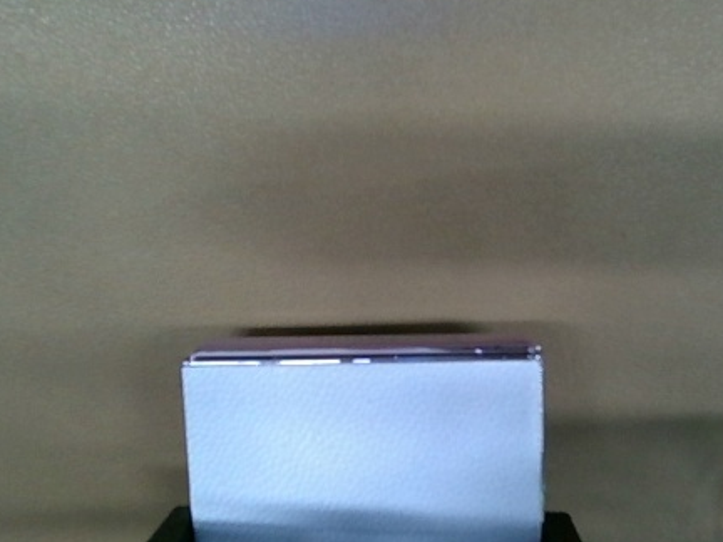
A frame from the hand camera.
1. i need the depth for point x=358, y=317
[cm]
15 centimetres
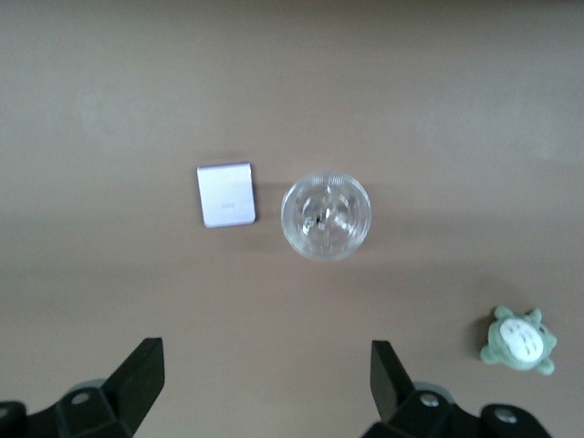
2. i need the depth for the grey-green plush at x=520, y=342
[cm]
51 centimetres
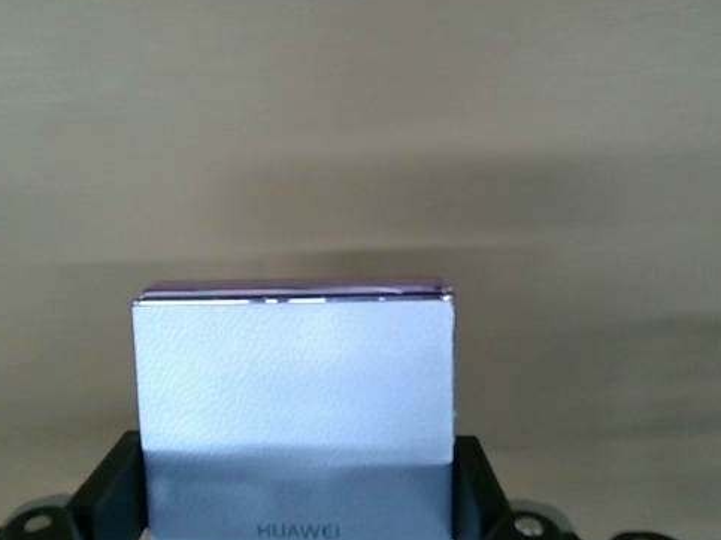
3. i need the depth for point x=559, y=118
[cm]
23 centimetres
